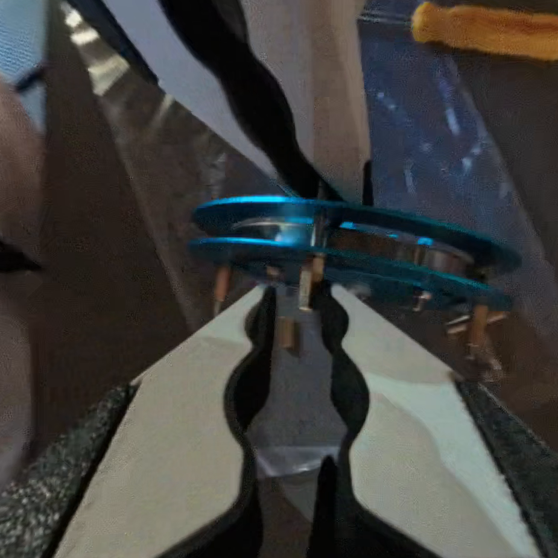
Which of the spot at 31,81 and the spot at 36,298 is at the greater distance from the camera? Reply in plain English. Probably the spot at 31,81.
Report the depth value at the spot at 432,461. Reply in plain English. Roughly 73 mm.
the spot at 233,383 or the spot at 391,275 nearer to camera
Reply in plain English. The spot at 233,383 sits closer.
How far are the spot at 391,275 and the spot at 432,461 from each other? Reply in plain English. Around 71 mm, point to point.
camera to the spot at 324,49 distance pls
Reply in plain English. I'd say 117 mm.
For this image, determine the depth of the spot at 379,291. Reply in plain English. Depth: 167 mm.
